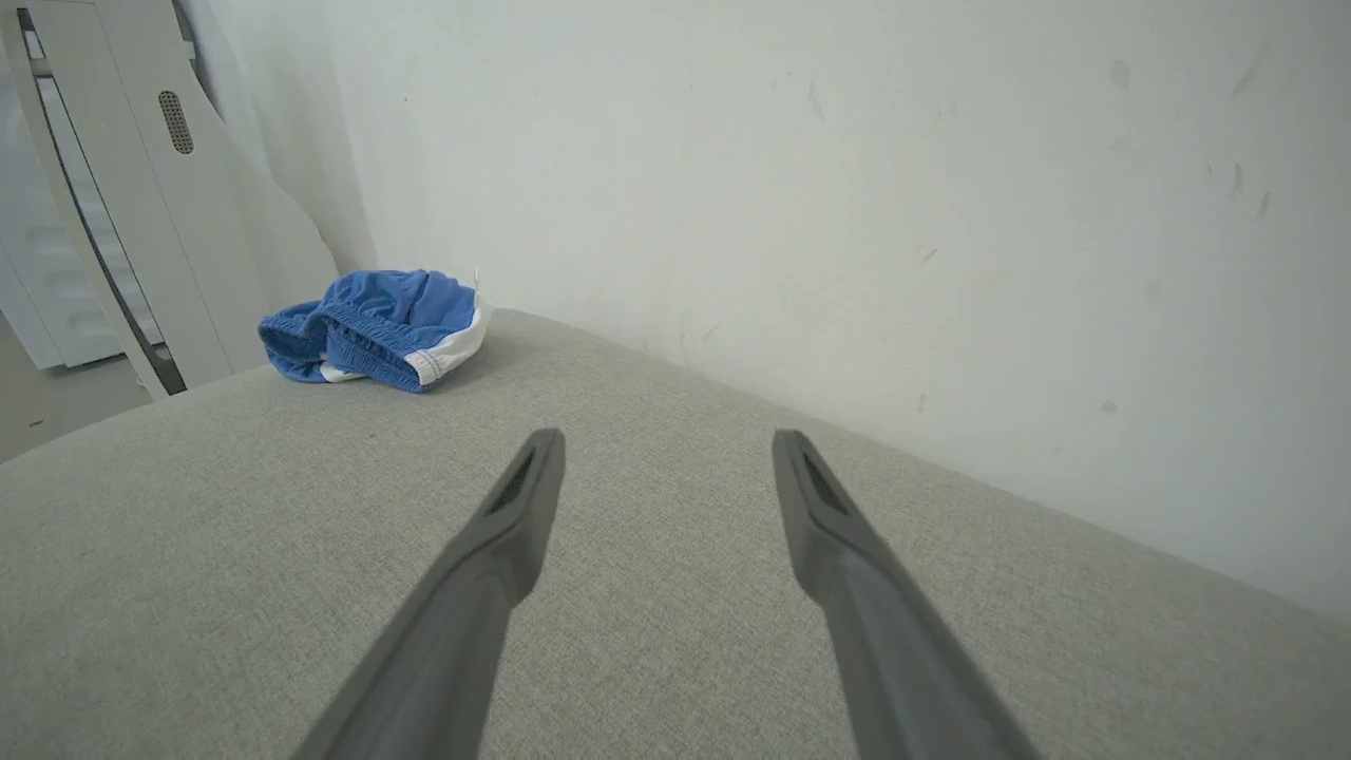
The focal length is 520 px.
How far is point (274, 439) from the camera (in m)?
0.34
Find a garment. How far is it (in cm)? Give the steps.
Position in the image: (375, 327)
Edge pixels: (266, 316), (483, 338)
Apparent span = √((483 - 266)² + (338 - 316)²) = 218 px
Actual span ≈ 17.4 cm
Distance = focal length · actual span / apparent span = 520 · 17.4 / 218 = 41.5 cm
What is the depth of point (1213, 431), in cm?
34.0
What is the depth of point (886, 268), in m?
0.44
